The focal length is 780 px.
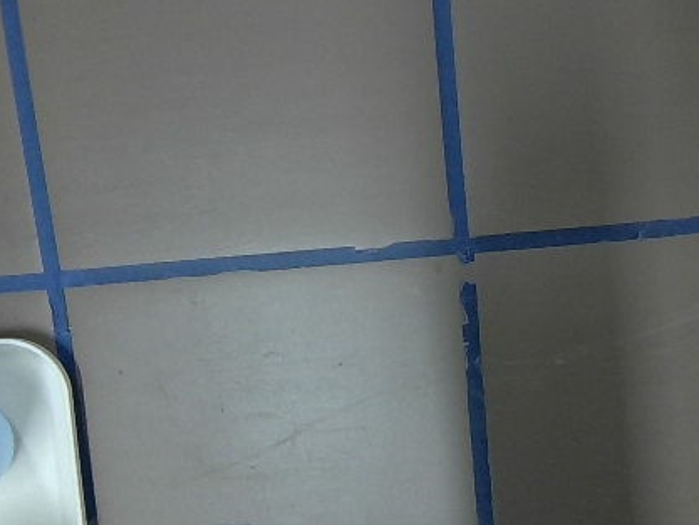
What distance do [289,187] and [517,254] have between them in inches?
5.42

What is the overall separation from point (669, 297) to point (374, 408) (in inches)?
7.36

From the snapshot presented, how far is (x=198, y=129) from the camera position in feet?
1.490

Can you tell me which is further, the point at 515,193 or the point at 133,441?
the point at 133,441

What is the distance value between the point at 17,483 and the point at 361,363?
22.3 cm

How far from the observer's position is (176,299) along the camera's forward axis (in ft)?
1.543

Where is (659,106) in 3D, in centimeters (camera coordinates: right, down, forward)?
(17.5, -8.8, 42.5)

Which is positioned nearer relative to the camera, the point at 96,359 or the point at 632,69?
the point at 632,69

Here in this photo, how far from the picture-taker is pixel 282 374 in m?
0.471

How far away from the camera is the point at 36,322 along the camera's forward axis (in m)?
0.481

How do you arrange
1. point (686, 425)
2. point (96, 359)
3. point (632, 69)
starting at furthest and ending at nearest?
point (96, 359)
point (686, 425)
point (632, 69)

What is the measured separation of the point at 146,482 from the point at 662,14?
1.343ft

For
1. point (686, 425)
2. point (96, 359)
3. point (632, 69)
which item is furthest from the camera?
point (96, 359)

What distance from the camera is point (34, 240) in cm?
47.3

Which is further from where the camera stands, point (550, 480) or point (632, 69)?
point (550, 480)

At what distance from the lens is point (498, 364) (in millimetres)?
457

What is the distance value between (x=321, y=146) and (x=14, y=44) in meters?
0.181

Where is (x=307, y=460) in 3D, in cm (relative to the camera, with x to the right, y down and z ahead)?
(-2.5, 12.0, 47.7)

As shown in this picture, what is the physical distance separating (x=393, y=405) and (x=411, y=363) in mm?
28

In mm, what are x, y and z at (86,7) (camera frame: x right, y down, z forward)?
(-146, -142, 450)

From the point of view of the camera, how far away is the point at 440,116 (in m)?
0.439

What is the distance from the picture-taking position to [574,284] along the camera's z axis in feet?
1.461

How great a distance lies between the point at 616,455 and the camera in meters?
0.458
